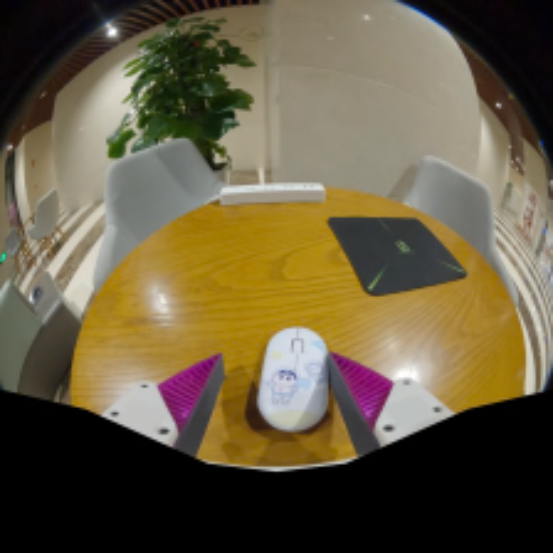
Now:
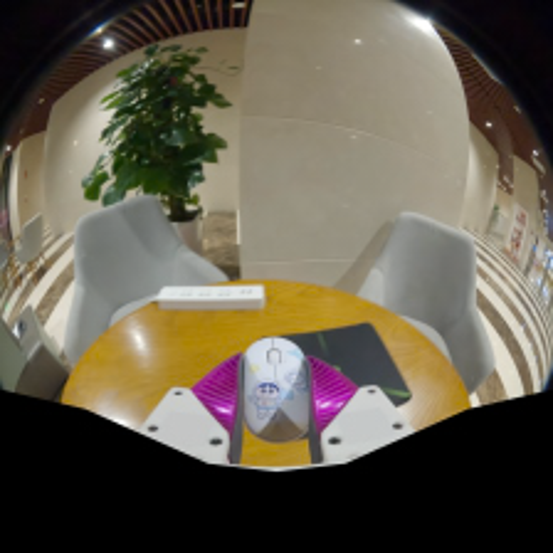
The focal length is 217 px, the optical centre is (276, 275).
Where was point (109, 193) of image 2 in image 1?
[138, 146]
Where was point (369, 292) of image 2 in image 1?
hidden
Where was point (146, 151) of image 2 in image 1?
[174, 106]
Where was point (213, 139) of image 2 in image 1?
[240, 94]
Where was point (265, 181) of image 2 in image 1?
[303, 118]
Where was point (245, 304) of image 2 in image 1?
[308, 196]
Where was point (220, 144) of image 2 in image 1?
[248, 99]
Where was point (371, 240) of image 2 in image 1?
[399, 180]
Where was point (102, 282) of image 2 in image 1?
[136, 221]
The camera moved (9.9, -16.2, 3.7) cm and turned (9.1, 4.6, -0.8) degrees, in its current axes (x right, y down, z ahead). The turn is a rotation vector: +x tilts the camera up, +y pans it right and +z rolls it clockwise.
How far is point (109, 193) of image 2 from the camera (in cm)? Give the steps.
Same point in image 1: (138, 146)
Lens distortion: too large to triangulate
Estimated depth: about 87.0 cm
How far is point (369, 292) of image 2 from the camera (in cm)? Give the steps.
Same point in image 1: hidden, so can't triangulate
Estimated depth: about 76.9 cm
